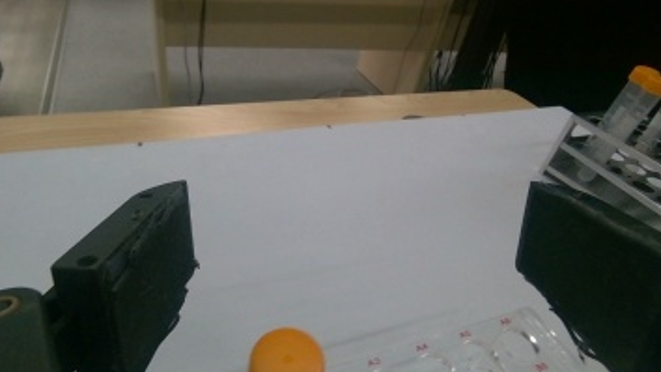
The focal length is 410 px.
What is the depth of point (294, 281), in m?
0.28
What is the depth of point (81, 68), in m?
1.95
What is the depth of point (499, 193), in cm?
40.9
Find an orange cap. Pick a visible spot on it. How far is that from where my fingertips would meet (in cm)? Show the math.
Where the fingertips would meet: pixel (349, 203), depth ≈ 11.2 cm
Orange cap: pixel (288, 357), depth ≈ 11.1 cm
Forward = object depth - fingertip depth = 11.1 - 11.2 = -0.1 cm
Right of the fingertips ≈ -1.7 cm
Down from the fingertips ≈ 4.2 cm
Straight-line distance = √(forward² + right² + down²) = √((-0.1)² + (-1.7)² + 4.2²) = 4.5 cm
